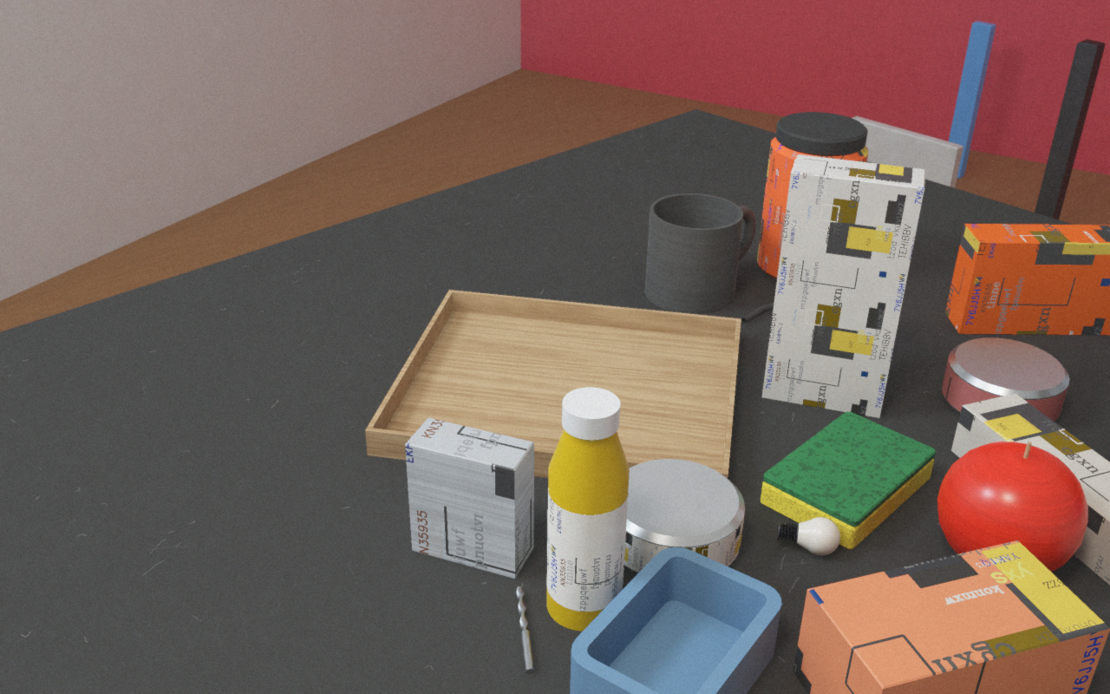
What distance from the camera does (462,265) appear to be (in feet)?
3.35

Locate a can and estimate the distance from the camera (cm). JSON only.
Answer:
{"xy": [1004, 375], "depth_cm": 79.8}

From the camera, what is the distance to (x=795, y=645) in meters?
0.61

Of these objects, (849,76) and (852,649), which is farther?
(849,76)

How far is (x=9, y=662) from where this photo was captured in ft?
1.94

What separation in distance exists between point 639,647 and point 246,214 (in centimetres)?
287.4

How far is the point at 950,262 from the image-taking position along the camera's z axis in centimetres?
104.4

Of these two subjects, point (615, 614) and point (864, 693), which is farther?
point (615, 614)

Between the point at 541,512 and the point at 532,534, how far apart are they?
0.131 feet

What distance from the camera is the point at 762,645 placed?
1.895 feet

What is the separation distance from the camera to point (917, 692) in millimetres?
516

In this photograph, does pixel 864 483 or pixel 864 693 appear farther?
pixel 864 483

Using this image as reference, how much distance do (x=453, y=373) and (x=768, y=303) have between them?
29.7cm

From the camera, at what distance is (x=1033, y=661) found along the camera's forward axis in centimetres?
53.4

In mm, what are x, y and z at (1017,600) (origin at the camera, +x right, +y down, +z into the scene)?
(235, 129, 556)

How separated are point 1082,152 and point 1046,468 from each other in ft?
11.27

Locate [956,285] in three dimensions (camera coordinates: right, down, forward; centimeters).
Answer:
(34.1, -5.2, 92.9)

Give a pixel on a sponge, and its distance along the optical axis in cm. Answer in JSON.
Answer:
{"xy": [848, 476], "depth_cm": 70.6}

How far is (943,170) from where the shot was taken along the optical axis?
112.10 inches
